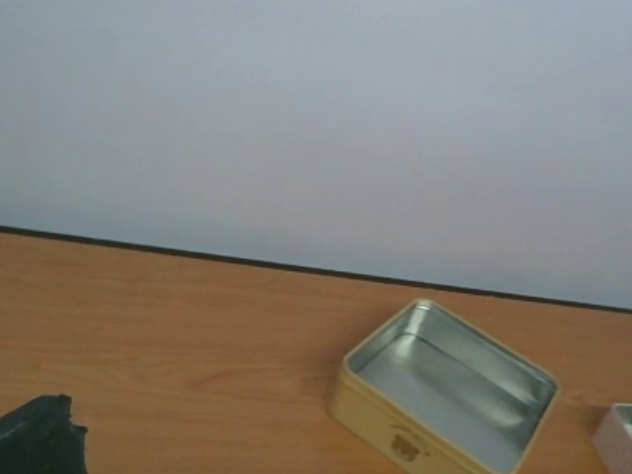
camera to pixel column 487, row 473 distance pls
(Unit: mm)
around 518 millimetres

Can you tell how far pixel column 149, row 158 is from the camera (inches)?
around 29.0 inches

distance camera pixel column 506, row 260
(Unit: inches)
around 35.3 inches

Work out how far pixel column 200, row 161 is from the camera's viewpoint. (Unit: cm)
around 74.7 centimetres

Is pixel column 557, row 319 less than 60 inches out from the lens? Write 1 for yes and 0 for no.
1

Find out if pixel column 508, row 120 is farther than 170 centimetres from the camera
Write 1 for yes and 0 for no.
0

